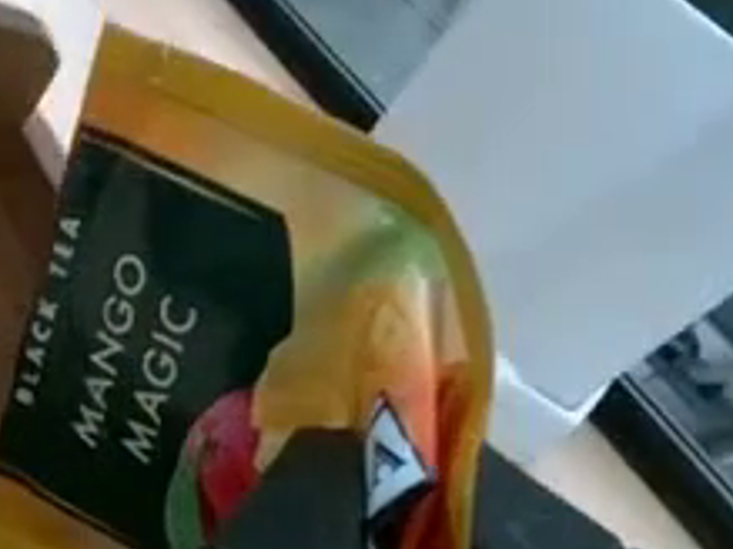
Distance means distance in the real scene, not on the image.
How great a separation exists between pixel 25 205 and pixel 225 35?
332 mm

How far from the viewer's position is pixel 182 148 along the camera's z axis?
108 mm

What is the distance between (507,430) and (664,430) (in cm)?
9.7

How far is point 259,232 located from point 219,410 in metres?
0.02

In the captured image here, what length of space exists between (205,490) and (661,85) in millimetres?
220

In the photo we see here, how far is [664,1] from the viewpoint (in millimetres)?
295

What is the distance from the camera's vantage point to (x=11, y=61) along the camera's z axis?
18.7cm

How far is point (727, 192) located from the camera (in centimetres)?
30.8

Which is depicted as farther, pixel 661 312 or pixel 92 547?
pixel 661 312

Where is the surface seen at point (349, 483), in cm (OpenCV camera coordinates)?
(-0.2, 1.7, 8.8)

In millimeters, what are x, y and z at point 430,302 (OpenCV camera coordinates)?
(6, 3, 104)

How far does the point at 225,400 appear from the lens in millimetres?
109

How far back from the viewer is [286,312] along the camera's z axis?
4.24 inches

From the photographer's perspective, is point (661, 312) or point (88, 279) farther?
point (661, 312)

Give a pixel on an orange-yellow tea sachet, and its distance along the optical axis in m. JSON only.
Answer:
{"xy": [202, 379], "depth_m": 0.110}

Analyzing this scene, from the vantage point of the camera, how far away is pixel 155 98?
0.354ft

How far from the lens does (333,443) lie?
98 mm
